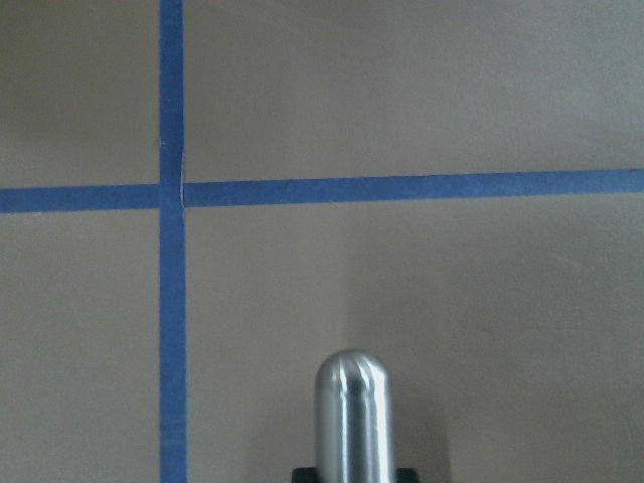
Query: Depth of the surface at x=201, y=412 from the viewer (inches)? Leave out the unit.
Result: 6.8
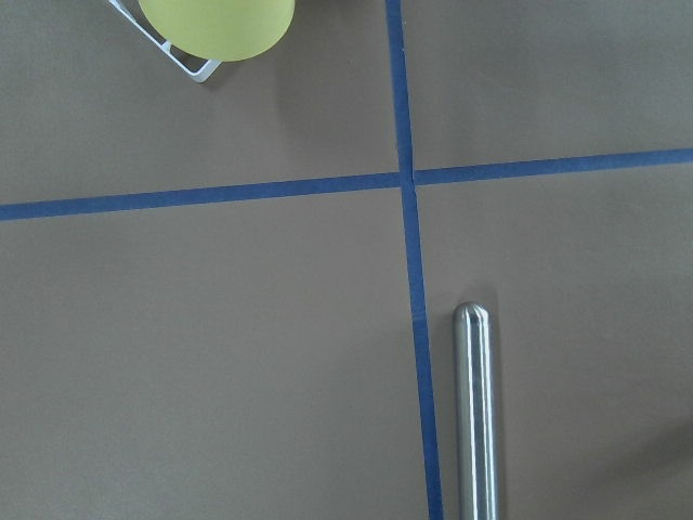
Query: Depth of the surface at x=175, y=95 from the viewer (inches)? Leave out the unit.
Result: 12.5
